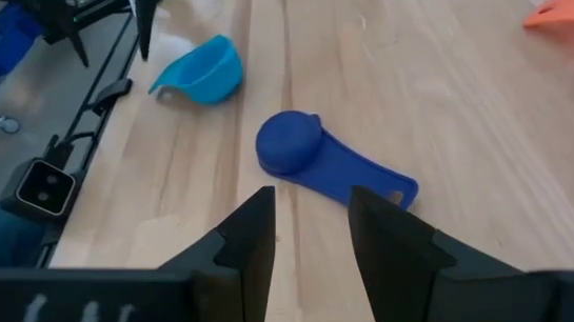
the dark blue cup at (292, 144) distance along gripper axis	12.4 cm
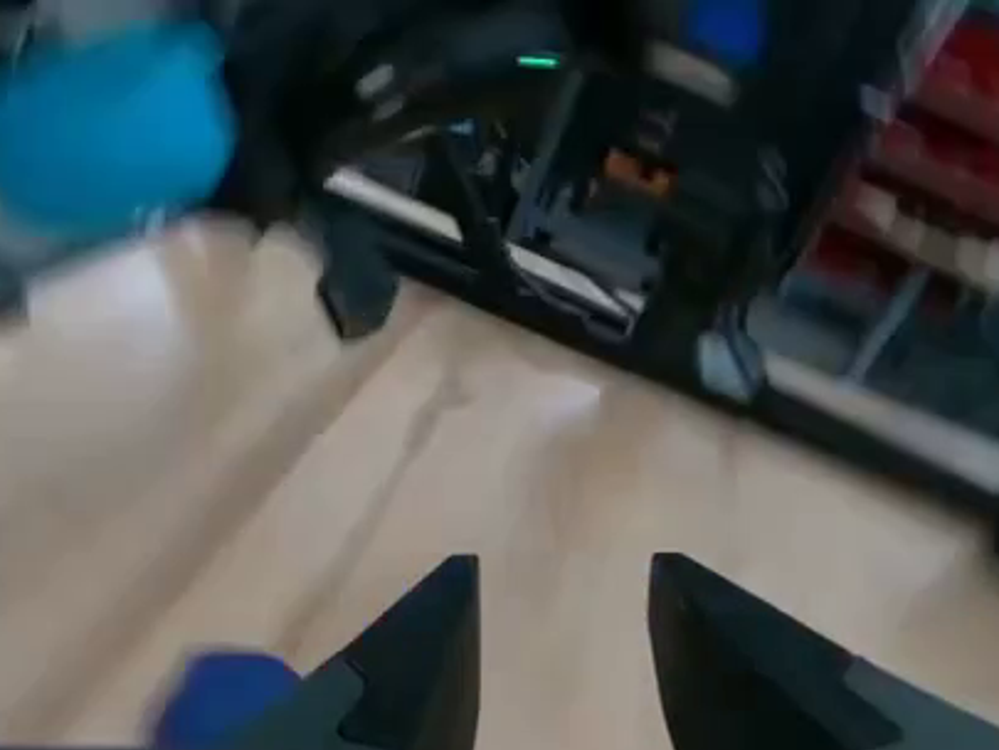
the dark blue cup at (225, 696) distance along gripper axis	11.0 cm
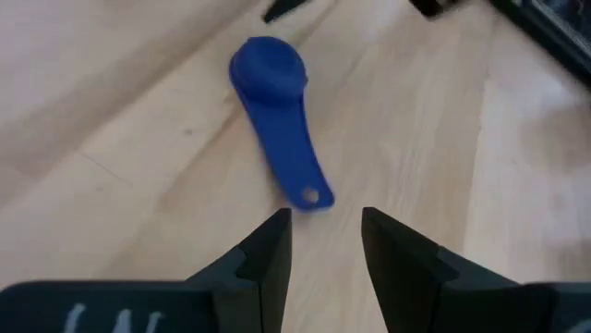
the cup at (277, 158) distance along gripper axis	7.3 cm
